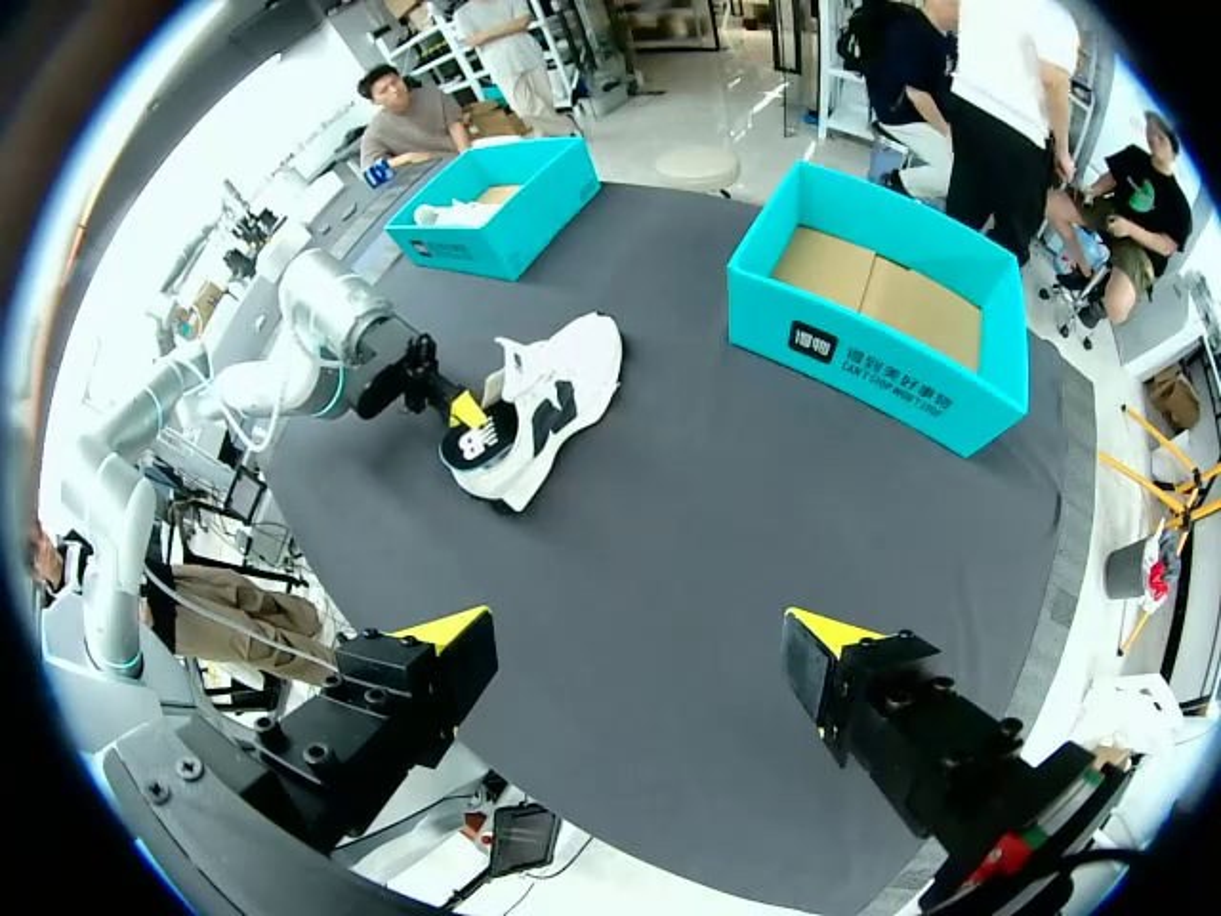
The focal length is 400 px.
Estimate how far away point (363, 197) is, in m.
1.136
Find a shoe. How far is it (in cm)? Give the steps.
Position in the image: (554, 390)
Edge pixels: (488, 378), (583, 428)
Size in pixels = sqrt((583 - 488)^2 + (428 - 378)^2) = 107 px
Physical size: about 13.4 cm
Depth = focal length * physical size / size in pixels = 400 * 13.4 / 107 = 50.1 cm
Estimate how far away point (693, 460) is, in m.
0.475
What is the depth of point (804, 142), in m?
1.788
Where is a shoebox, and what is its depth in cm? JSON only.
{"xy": [870, 294], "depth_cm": 49.1}
